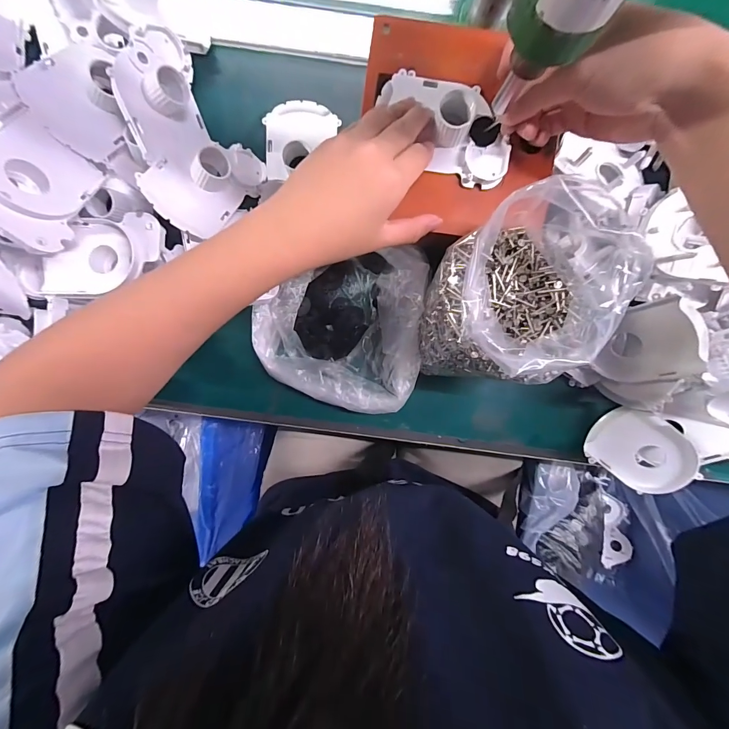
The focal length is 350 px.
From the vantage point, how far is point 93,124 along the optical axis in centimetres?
28.7

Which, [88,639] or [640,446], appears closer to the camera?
[88,639]

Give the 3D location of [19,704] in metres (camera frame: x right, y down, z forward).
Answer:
(-0.135, 0.133, 0.139)

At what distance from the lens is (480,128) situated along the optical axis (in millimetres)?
264

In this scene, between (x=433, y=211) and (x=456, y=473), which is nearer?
(x=433, y=211)

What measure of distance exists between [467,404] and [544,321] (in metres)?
0.12

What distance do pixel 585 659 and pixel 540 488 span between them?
0.37 metres

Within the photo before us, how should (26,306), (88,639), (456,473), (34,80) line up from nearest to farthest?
(88,639) → (34,80) → (26,306) → (456,473)

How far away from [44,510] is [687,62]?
0.40m

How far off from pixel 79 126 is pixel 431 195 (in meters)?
0.28

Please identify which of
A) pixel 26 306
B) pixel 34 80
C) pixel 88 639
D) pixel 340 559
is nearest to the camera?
pixel 88 639

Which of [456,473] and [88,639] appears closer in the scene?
[88,639]

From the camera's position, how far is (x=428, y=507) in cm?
27.8

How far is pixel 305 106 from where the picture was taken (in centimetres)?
32.1

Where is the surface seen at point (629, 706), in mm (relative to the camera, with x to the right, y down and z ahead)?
(118, 153, 158)

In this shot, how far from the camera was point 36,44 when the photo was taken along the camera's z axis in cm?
29.7

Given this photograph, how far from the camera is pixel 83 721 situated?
13.8cm

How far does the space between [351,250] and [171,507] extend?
23.5cm

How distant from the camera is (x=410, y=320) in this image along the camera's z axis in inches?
11.23

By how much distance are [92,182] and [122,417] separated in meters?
0.20

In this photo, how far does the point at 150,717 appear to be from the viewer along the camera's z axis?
13.7 centimetres

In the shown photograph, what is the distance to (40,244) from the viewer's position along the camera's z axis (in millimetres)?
249

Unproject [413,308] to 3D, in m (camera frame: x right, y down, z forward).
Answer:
(0.038, -0.044, 0.278)
